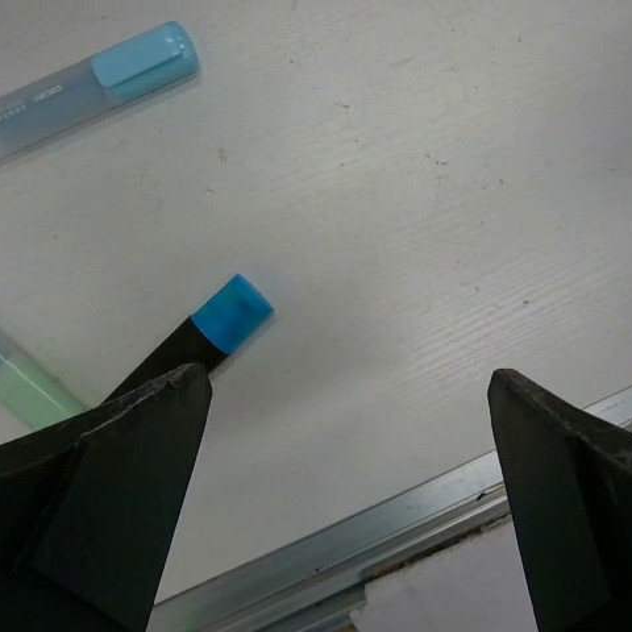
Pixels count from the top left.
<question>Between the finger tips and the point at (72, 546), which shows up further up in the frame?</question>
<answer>the finger tips</answer>
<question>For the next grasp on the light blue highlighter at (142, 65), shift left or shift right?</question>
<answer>left</answer>
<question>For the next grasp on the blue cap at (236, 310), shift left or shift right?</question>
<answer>left</answer>
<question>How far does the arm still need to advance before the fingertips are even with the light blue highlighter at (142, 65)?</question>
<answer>158 mm</answer>
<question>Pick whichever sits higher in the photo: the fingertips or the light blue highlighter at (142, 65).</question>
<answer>the light blue highlighter at (142, 65)</answer>
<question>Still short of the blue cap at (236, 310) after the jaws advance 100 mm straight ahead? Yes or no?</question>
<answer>no</answer>
